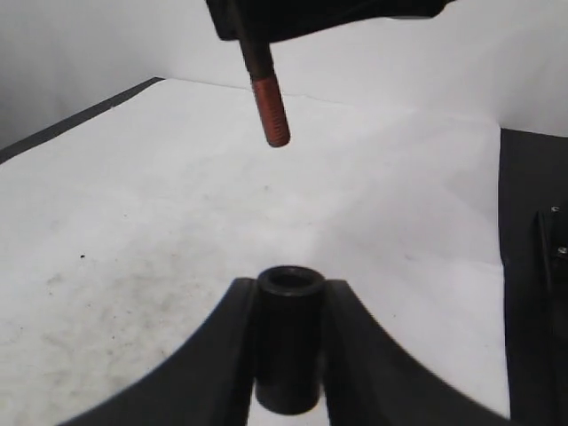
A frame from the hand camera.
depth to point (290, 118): 26.3 in
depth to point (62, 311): 14.0 in
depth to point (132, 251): 16.3 in
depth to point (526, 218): 17.7 in
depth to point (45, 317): 13.8 in
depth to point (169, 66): 31.1 in
